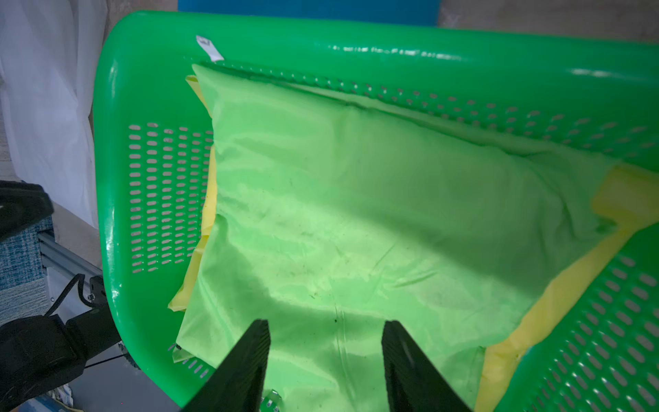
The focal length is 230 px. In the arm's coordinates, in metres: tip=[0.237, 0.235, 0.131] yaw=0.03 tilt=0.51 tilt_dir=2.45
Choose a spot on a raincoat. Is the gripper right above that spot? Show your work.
Raincoat: pixel (356, 196)
Going straight down, the gripper lands at: (363, 276)
Offset right in the picture ≈ -0.004 m
Offset up in the picture ≈ 0.049 m
Picture right, in the arm's axes = (cos(yaw), sin(yaw)) = (cos(0.03), sin(0.03)) = (1.000, 0.030)
Picture up, in the arm's axes = (-sin(yaw), cos(yaw)) = (-0.030, 1.000)
Move = offset right · picture right + offset up · picture up = -0.004 · (1.000, 0.030) + 0.049 · (-0.030, 1.000) = (-0.005, 0.049) m
Target = tip + move = (0.237, 0.235) + (-0.005, 0.049) = (0.232, 0.284) m
Length of the move = √((-0.005)² + 0.049²) = 0.049 m
Lined up (within 0.02 m)? 0.049 ≥ 0.02, so no
